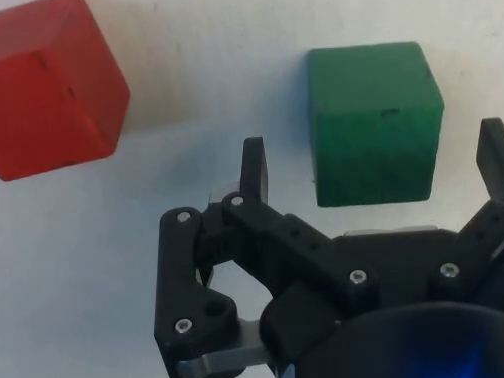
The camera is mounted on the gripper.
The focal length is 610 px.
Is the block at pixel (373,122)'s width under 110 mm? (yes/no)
yes
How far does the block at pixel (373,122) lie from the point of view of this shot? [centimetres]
23.3 cm
